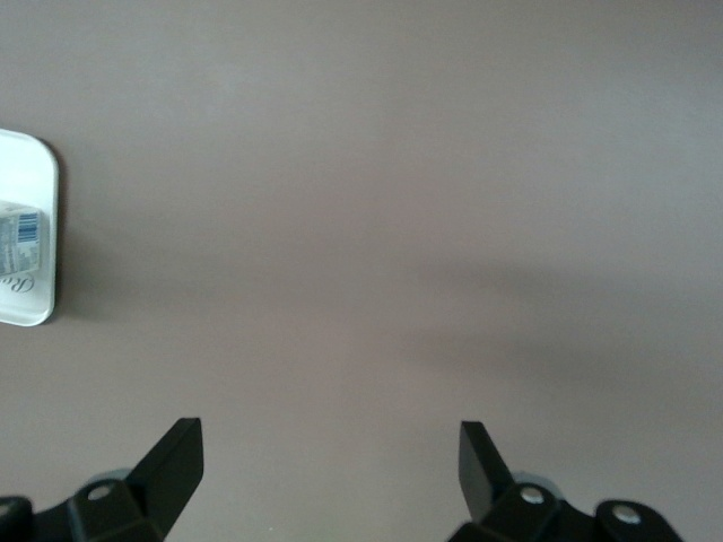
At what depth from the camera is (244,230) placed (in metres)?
0.486

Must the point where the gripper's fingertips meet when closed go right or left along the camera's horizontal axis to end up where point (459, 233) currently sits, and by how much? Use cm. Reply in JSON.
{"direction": "right", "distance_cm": 11.4}

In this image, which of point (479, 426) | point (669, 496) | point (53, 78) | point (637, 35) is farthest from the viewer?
point (669, 496)

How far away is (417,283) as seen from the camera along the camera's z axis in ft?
1.614

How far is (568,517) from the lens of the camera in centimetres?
10.3

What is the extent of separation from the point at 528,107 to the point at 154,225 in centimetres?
42.1

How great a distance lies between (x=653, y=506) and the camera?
547 mm

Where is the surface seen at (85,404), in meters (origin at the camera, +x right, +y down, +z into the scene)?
(-0.354, 0.167, 0.548)

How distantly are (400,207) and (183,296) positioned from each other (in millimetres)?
271

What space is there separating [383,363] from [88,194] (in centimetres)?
38.4

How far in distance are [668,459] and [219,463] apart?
56.1 cm

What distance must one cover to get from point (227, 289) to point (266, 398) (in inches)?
5.63

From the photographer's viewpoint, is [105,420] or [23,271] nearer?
[23,271]

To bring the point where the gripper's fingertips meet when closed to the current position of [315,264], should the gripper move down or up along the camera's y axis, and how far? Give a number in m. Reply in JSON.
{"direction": "up", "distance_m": 0.069}

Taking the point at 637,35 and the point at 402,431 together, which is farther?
the point at 402,431

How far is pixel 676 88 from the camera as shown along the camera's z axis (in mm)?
432

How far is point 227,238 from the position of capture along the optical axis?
48.9 centimetres

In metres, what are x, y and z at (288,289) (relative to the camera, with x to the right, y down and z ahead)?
(-0.086, 0.019, 0.500)

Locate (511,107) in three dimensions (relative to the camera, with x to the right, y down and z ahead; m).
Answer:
(0.149, -0.168, 0.443)

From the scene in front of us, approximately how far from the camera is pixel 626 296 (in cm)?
48.5

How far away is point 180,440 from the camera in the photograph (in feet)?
0.432

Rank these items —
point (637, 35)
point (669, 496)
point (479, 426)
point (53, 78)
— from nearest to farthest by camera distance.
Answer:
point (479, 426)
point (637, 35)
point (53, 78)
point (669, 496)

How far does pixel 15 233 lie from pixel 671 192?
69.8cm

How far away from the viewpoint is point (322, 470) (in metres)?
0.557

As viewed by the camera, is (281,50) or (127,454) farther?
(127,454)

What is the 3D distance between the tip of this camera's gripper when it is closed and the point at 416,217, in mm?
339

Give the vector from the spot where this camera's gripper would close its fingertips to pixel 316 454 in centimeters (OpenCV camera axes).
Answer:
(-4.9, 17.1, 38.8)
